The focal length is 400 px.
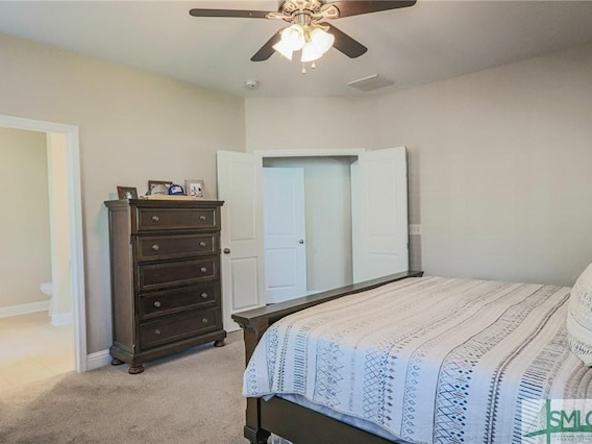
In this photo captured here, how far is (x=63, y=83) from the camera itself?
3.15 m

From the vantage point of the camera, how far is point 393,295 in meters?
2.42

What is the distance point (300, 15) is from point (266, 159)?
11.8 feet

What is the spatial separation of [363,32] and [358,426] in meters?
2.65

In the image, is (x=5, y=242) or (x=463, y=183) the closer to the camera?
(x=463, y=183)

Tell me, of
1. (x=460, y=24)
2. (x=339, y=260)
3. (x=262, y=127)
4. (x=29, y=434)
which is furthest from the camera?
(x=339, y=260)

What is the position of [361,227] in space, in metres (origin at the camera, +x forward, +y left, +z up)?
(4.72, -0.77, -0.07)

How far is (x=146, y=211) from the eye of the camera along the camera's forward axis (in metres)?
3.18

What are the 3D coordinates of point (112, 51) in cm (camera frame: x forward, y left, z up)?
(320, 148, 137)

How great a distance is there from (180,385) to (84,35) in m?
2.64

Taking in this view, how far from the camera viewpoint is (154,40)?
3.02m

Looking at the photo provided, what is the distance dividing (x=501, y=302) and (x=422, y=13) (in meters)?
1.95

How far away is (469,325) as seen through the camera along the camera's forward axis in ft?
5.84

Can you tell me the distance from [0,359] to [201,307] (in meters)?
1.81

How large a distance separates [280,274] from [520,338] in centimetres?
436

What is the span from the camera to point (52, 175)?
468 cm

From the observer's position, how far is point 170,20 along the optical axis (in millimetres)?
2738

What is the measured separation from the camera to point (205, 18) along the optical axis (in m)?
2.71

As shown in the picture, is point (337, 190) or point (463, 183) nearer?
point (463, 183)

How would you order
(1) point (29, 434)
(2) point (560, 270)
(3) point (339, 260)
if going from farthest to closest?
(3) point (339, 260) > (2) point (560, 270) > (1) point (29, 434)

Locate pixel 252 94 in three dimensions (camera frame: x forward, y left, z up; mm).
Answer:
(4385, 476, 1402)

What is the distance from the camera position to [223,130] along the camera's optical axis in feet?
14.2

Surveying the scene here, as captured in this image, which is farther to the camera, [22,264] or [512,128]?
[22,264]
